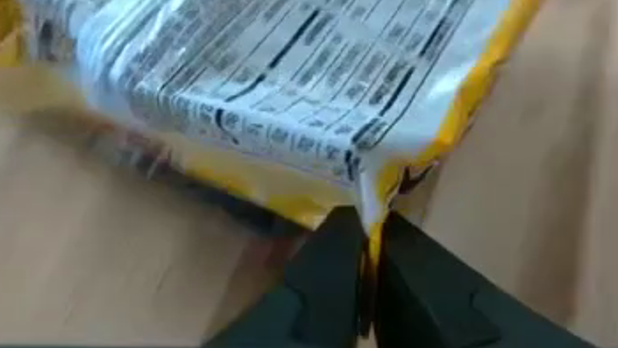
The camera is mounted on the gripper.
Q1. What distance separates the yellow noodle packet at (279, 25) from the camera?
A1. about 10.6 cm

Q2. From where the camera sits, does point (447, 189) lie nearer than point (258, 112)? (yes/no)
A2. no

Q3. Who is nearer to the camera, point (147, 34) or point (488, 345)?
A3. point (488, 345)

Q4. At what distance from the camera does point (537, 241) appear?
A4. about 16.1 cm

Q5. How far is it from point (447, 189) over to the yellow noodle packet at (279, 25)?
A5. about 8.2 cm

